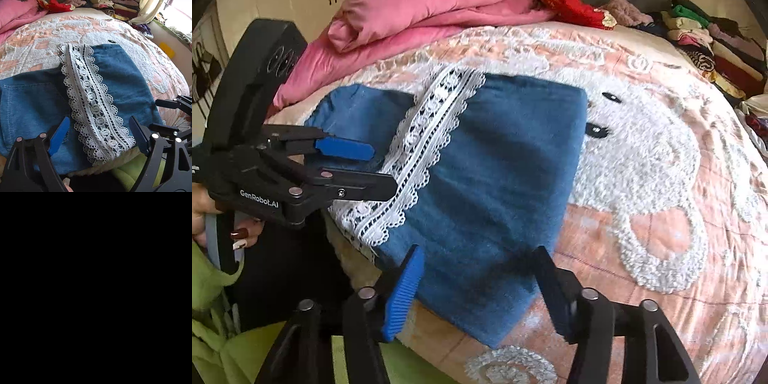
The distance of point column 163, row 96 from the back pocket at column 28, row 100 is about 12in.
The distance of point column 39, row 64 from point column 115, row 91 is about 7in.
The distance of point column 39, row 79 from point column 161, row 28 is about 78in.
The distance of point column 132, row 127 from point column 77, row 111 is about 3in.
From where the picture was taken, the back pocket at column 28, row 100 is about 4in away.
